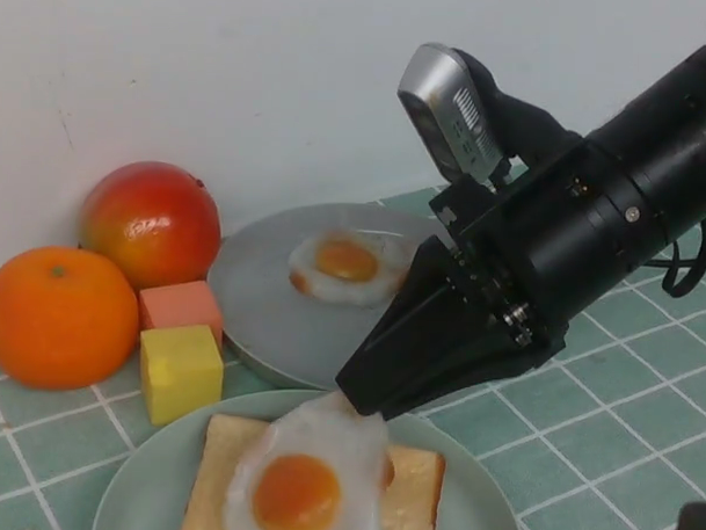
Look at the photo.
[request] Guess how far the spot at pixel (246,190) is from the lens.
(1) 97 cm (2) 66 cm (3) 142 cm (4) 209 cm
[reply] 2
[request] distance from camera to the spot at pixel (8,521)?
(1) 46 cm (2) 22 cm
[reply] 1
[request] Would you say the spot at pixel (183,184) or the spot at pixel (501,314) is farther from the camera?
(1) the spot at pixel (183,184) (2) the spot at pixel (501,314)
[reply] 1
